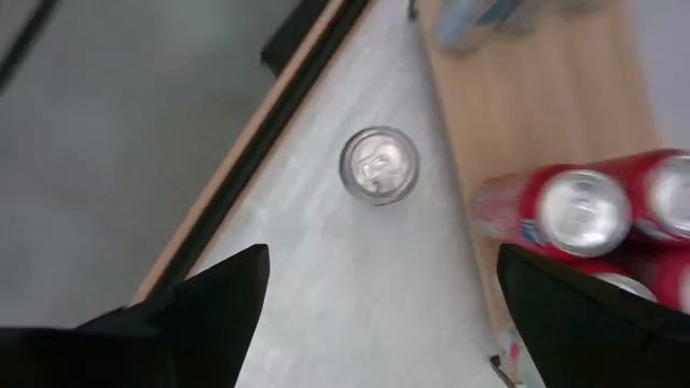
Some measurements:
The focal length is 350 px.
(1) In gripper-forward terms, how far away is the red can near x=554, y=209 from the tips? A rough figure will do. Reply in plain English.
Solution: 107 millimetres in the pointing direction.
(2) Is the gripper's aim off the red can near x=554, y=209 by no more than 50 millimetres?
Solution: No
(3) To get the tool pointing straight at the wooden board near x=542, y=96, which way do I go and by how much? A rough figure will do. Reply in plain English.
Solution: Correction is 180 millimetres right and 33 millimetres up.
(4) Is the wooden board near x=542, y=96 beyond where the jaws end up after a 200 millimetres advance along their pointing direction?
Solution: Yes
